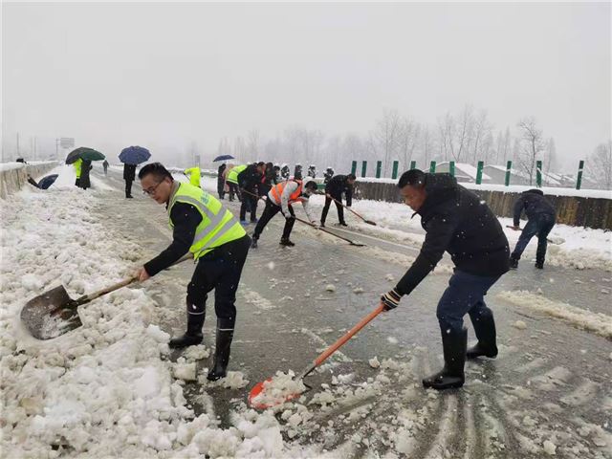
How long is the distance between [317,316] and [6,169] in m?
10.7

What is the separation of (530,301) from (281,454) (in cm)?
453

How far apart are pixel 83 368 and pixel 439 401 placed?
8.96 feet

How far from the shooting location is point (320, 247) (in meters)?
8.71

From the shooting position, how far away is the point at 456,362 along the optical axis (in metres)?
3.32

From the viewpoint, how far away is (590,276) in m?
7.27

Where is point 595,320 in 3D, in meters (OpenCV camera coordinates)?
(3.53, 1.11, 4.91)

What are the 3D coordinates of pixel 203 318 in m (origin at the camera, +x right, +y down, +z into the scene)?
(-0.99, 0.86, 3.88)

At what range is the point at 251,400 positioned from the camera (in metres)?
3.03

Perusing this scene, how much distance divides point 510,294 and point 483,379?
111 inches

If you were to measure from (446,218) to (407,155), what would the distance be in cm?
7326

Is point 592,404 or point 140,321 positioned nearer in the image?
point 592,404

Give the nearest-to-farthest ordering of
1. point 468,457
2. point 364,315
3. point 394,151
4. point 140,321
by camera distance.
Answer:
point 468,457, point 140,321, point 364,315, point 394,151

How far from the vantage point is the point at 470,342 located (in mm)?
4188

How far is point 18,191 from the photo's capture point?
12641mm

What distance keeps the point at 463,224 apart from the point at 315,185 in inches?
221

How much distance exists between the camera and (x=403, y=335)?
14.3 feet

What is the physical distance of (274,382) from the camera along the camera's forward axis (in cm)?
323

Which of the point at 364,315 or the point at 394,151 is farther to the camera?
the point at 394,151

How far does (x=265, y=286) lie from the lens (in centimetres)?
588

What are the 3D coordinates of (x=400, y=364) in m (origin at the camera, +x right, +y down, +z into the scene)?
(0.86, 1.23, 3.67)

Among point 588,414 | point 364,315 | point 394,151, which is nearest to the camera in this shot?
point 588,414
